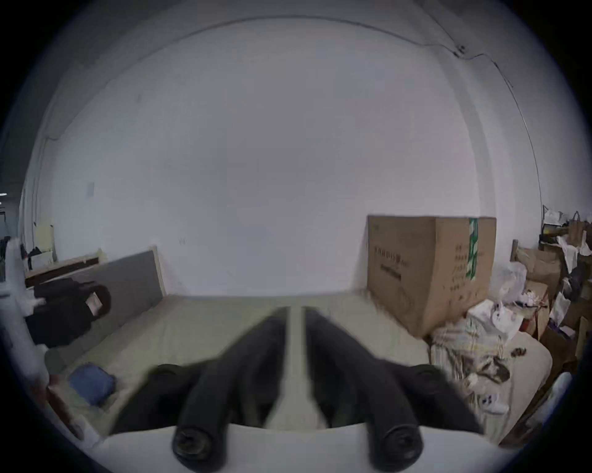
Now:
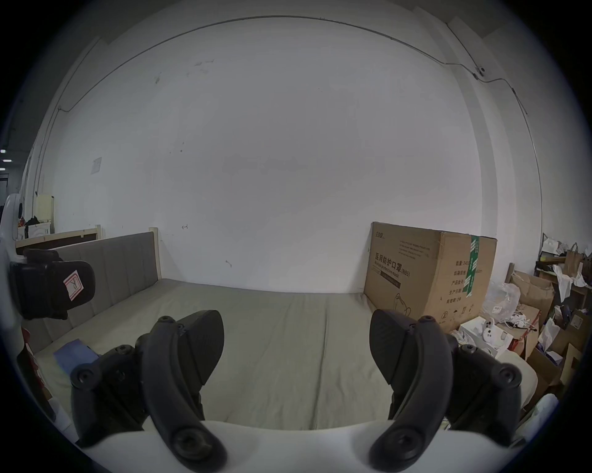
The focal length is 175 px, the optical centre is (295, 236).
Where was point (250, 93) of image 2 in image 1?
[231, 102]
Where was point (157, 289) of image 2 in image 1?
[162, 307]
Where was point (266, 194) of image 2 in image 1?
[257, 200]
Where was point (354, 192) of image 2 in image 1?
[345, 187]
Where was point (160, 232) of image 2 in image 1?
[159, 249]
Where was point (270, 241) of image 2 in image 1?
[267, 247]
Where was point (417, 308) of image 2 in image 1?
[420, 300]
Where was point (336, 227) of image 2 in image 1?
[331, 225]
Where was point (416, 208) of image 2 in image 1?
[411, 196]
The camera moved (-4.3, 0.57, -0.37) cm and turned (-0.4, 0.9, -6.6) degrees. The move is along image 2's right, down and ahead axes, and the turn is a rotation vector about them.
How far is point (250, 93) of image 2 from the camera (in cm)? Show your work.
In image 1: (231, 102)
Lens distortion: too large to triangulate
Depth ≈ 93.6 cm
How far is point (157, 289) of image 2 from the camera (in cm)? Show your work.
In image 1: (162, 307)
Lens distortion: too large to triangulate
Depth ≈ 86.5 cm
